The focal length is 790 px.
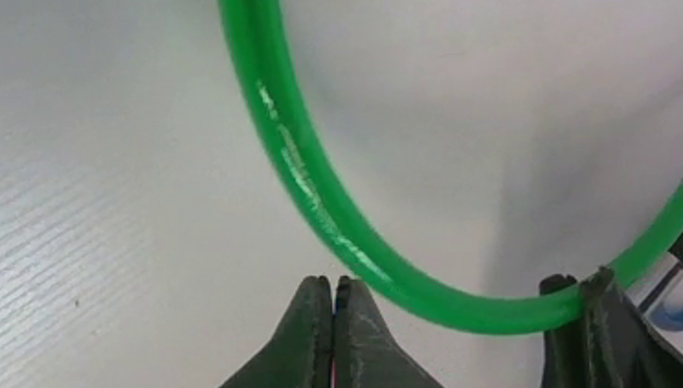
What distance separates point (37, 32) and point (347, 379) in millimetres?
106

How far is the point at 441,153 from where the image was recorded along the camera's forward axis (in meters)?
0.272

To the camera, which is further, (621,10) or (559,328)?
(621,10)

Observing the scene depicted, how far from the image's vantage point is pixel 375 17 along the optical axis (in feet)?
0.715

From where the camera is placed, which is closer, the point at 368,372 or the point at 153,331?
the point at 368,372

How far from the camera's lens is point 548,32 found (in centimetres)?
27.3

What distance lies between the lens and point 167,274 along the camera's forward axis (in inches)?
8.67

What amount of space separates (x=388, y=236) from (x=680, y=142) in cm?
20.3

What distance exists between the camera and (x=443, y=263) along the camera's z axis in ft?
1.033

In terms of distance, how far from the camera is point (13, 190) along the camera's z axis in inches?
6.92

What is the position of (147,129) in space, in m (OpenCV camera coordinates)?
(-0.047, -0.015, 0.190)

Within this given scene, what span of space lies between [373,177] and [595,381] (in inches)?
4.14

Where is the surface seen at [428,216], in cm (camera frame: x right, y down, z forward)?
(3.2, 0.8, 28.9)

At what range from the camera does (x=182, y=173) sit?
0.204 metres

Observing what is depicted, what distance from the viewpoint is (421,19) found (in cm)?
23.0

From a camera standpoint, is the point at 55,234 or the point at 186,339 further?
the point at 186,339

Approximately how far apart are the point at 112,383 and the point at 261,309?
0.169 feet

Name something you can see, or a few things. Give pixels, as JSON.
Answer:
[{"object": "green cable", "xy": [268, 102]}]
